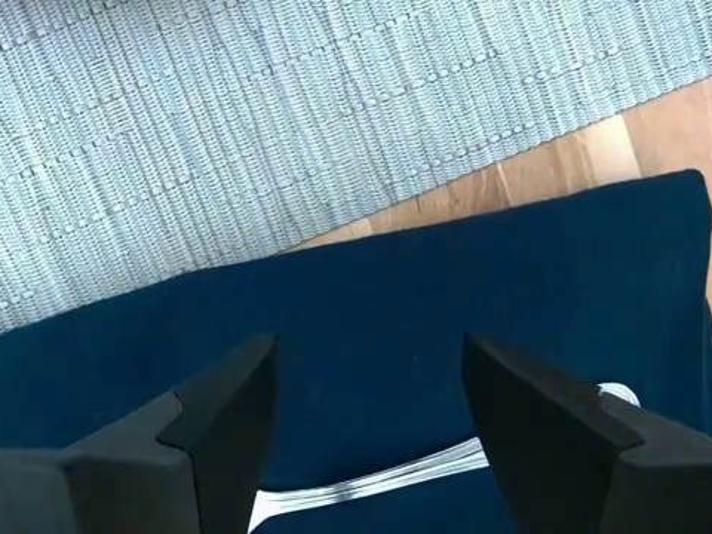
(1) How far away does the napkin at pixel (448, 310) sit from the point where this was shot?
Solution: About 5.9 in.
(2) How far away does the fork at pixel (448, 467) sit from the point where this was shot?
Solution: About 6.0 in.
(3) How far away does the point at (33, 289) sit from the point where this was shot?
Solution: About 5.5 in.
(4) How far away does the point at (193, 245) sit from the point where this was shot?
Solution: About 5.7 in.
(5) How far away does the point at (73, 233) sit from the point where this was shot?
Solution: About 5.6 in.
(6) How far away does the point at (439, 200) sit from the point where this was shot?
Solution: About 6.0 in.
